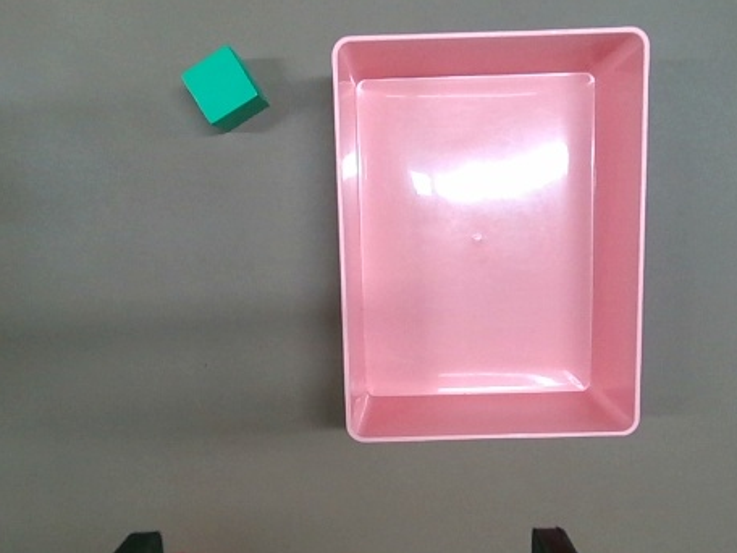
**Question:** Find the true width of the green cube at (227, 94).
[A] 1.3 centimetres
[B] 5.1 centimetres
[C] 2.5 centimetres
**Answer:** B

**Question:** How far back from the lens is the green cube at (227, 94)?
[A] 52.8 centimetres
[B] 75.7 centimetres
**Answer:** A

